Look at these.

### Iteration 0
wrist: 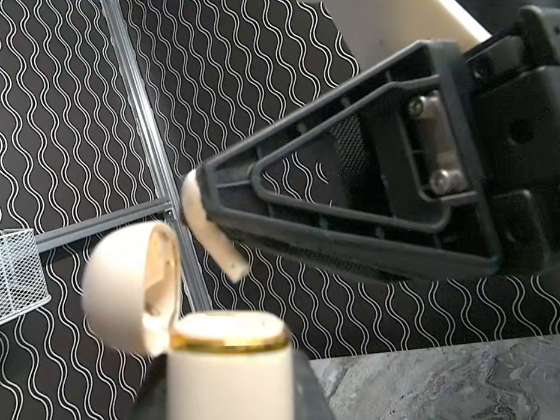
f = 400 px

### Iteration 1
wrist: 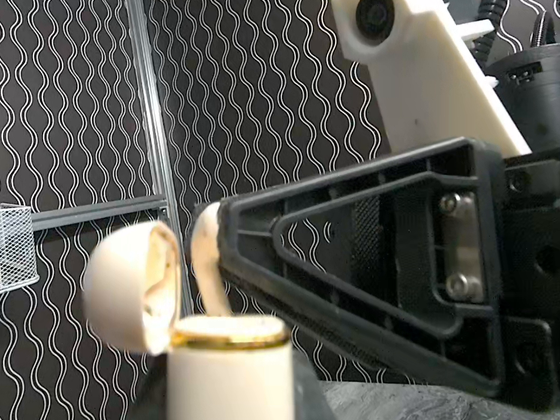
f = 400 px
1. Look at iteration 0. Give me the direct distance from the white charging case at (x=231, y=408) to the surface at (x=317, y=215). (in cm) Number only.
5.6
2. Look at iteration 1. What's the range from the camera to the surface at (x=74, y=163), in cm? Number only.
81.5
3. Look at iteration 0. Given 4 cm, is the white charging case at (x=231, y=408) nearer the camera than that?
No.
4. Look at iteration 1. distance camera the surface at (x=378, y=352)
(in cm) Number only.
11.7
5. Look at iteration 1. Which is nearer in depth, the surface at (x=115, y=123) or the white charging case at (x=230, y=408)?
white charging case at (x=230, y=408)
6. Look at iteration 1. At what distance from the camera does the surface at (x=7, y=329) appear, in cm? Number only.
66.3
